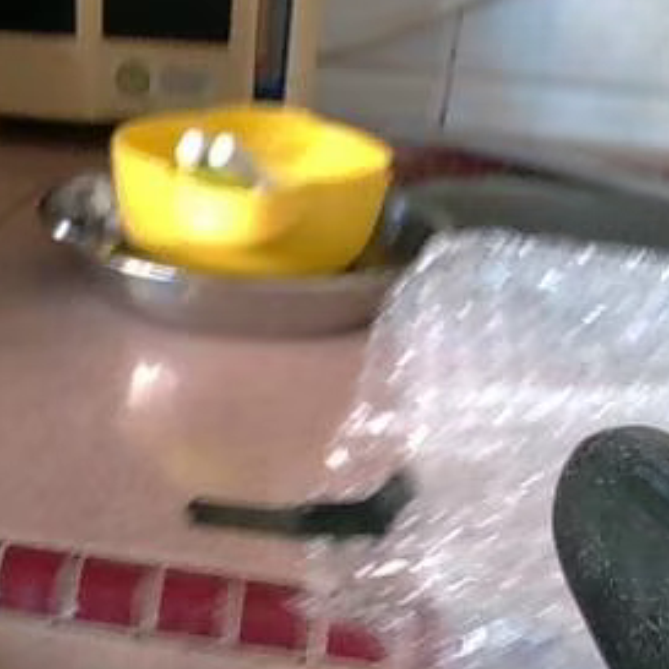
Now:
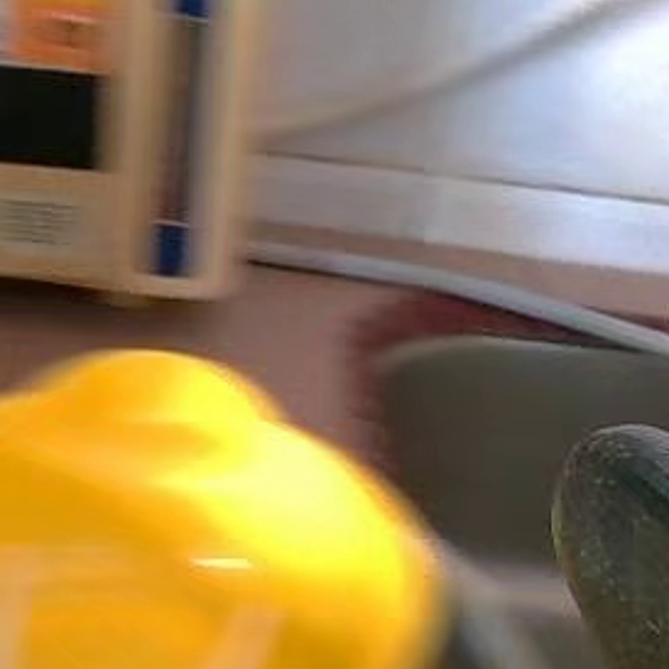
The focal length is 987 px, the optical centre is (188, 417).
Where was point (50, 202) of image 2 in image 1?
[193, 69]
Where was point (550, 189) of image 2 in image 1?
[540, 85]
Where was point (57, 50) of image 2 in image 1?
out of view
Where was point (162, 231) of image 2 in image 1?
[263, 87]
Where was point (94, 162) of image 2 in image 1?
[220, 43]
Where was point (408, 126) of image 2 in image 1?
[433, 41]
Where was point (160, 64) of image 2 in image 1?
out of view
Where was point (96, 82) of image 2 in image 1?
out of view
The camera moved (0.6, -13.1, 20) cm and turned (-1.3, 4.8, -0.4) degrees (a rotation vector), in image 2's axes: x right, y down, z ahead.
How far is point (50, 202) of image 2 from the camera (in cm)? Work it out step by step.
Same point in image 1: (193, 69)
Lens distortion: small
Corrected for the turn = (193, 69) rotated by (1.3, -4.8, 0.4) degrees = (112, 42)
Shift in y = 42 - 202 = -160 px
Pixels from centre = 42 - 417 = -375 px
Depth = (focal length * move down - pixels from centre * move ahead) / shift = (987 * (-13.1) - (-375) * 20) / (-160) = (-12929.7 - (-7500)) / (-160) = -5429.7 / (-160) = 33.9 cm
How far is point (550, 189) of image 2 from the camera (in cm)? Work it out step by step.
Same point in image 1: (540, 85)
Lens distortion: small
Corrected for the turn = (540, 85) rotated by (1.3, -4.8, 0.4) degrees = (454, 71)
Shift in y = 71 - 189 = -118 px
Pixels from centre = 71 - 417 = -346 px
Depth = (focal length * move down - pixels from centre * move ahead) / shift = (987 * (-13.1) - (-346) * 20) / (-118) = (-12929.7 - (-6920)) / (-118) = -6009.7 / (-118) = 50.9 cm
